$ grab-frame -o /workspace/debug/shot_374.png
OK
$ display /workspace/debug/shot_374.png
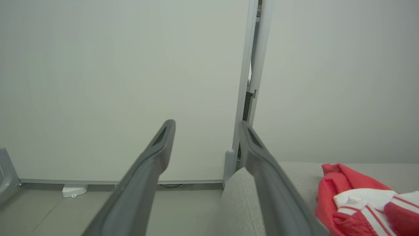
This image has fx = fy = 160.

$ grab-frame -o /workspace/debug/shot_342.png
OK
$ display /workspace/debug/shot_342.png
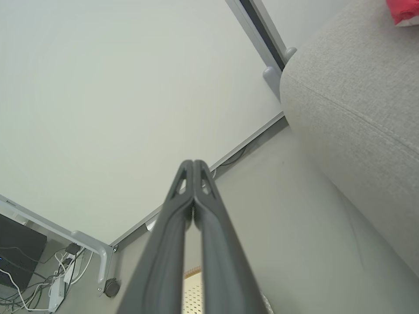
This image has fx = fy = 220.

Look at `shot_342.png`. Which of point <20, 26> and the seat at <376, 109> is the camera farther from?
point <20, 26>
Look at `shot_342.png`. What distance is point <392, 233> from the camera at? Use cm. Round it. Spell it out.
twenty-six centimetres
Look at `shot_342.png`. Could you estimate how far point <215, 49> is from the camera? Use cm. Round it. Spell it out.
fifty-nine centimetres
